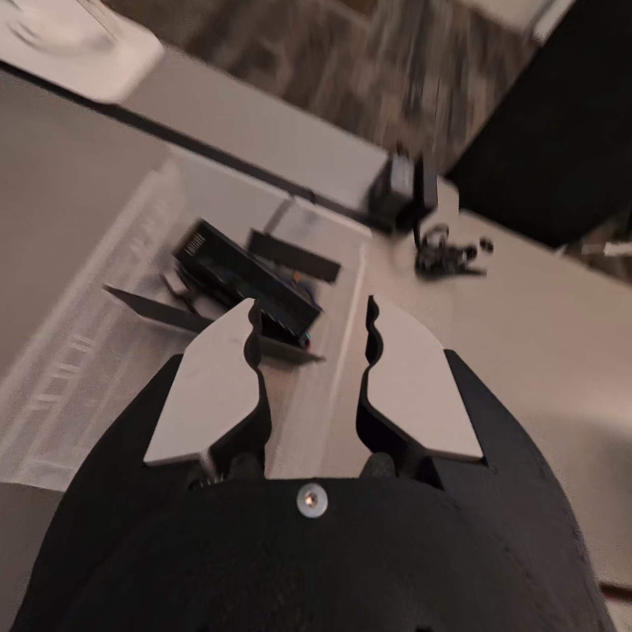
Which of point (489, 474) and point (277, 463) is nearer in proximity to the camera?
point (489, 474)

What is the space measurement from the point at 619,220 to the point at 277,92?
2660mm

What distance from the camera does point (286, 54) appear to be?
1585 mm

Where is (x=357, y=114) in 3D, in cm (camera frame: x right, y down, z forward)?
(25.3, -121.7, 159.8)

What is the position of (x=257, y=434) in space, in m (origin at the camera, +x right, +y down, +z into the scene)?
(-0.016, 0.032, 0.073)

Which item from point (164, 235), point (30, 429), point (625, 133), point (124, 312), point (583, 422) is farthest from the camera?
point (625, 133)

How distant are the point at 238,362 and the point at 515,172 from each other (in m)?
0.757

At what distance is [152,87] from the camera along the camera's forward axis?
0.384 metres

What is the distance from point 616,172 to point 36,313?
1.036 m

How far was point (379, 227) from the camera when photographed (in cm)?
42.7

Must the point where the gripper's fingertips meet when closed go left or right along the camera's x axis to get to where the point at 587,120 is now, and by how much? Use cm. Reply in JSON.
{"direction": "right", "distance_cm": 52.2}

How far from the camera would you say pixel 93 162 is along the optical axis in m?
0.326

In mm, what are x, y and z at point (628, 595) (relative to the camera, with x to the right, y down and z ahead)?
(455, 406, 386)

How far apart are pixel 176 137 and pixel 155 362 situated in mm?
312

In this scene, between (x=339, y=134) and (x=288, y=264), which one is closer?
(x=288, y=264)

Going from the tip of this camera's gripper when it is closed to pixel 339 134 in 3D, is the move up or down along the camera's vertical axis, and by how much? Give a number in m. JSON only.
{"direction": "up", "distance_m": 0.312}

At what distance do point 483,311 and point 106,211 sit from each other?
0.563 meters

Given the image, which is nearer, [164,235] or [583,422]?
[164,235]

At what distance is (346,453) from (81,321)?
287 mm

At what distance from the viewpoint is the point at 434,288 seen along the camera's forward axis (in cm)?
42.3

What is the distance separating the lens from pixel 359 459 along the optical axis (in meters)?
0.311

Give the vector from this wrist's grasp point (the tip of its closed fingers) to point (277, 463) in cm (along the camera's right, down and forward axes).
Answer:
(-4.0, 16.5, 13.8)

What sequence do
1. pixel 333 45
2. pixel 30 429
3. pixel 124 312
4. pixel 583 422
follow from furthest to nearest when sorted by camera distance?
pixel 333 45 > pixel 583 422 > pixel 124 312 > pixel 30 429

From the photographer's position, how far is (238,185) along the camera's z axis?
10.56 inches

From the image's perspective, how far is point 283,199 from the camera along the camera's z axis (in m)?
0.271

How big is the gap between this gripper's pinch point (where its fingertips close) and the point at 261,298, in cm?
15.1

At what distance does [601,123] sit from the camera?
20.14 inches
